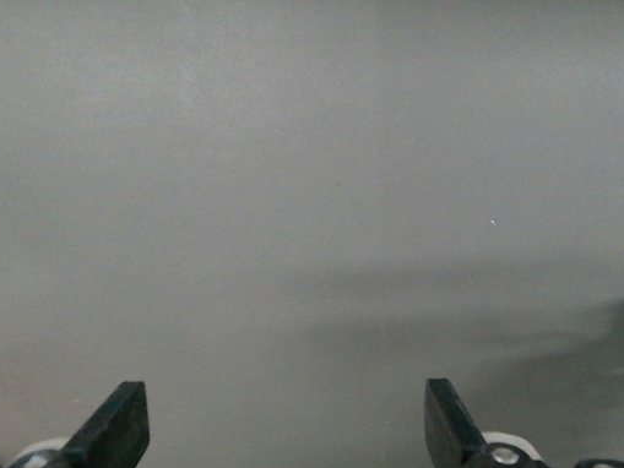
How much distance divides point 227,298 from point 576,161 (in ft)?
1.461

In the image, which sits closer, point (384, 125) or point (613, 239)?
point (384, 125)

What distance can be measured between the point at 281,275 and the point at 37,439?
363mm

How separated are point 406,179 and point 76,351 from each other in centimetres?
43.9

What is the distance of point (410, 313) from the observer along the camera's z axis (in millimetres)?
577

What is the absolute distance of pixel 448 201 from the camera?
557 millimetres

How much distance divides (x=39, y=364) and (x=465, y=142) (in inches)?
22.29

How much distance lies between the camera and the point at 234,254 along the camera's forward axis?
55.5 cm

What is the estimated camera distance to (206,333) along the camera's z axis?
570mm

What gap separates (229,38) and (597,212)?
47.8 centimetres

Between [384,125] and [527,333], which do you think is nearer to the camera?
[384,125]

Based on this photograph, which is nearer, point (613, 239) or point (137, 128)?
point (137, 128)

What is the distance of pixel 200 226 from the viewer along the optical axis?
1.798 ft

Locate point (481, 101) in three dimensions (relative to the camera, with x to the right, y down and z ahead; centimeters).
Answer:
(19.4, -15.3, 54.0)

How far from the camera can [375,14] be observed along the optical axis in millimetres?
520

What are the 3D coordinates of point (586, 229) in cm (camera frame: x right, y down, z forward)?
(33.5, -0.5, 57.1)

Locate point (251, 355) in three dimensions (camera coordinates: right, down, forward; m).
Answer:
(-0.072, 0.148, 0.577)

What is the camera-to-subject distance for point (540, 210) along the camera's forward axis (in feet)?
1.851

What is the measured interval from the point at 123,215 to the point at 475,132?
0.415 meters

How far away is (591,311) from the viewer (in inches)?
23.18

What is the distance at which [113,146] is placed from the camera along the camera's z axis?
52.9cm
